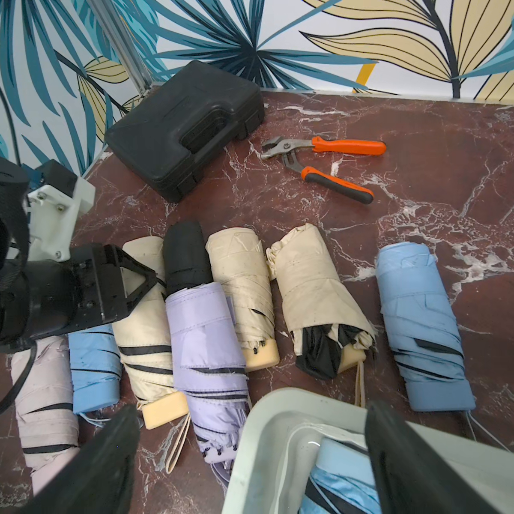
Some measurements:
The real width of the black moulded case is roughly 23 cm.
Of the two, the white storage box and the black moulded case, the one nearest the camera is the white storage box.
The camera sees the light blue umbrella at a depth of 24 cm.
